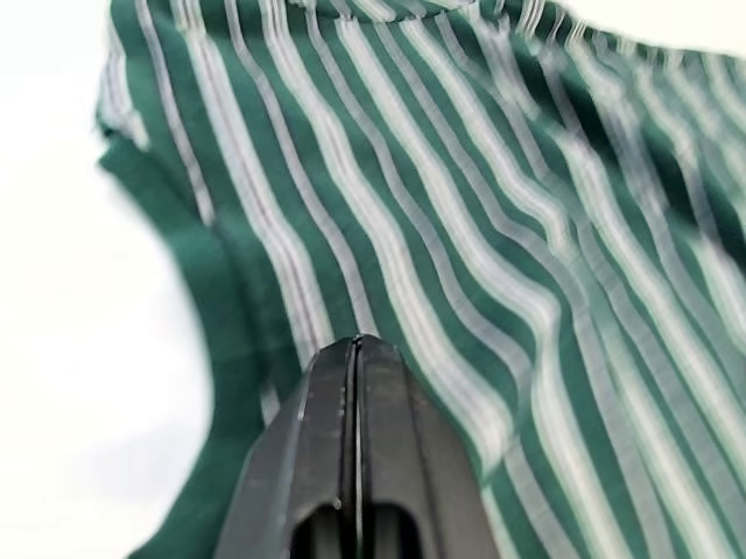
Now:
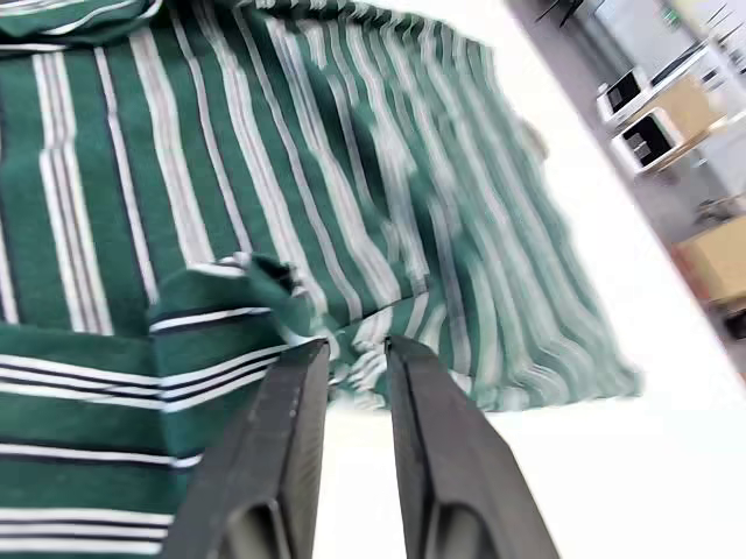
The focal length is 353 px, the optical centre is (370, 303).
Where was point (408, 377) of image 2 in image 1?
on the gripper
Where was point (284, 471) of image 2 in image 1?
on the gripper
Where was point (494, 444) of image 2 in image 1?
on the gripper
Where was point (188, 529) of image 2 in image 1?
on the gripper
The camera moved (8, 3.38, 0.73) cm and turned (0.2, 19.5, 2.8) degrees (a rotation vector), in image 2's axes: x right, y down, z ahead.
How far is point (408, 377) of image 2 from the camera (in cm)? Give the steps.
In image 1: it moves with the camera, so can't triangulate
Depth ≈ 7.4 cm
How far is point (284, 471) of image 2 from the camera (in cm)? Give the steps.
In image 1: it moves with the camera, so can't triangulate
Depth ≈ 5.7 cm
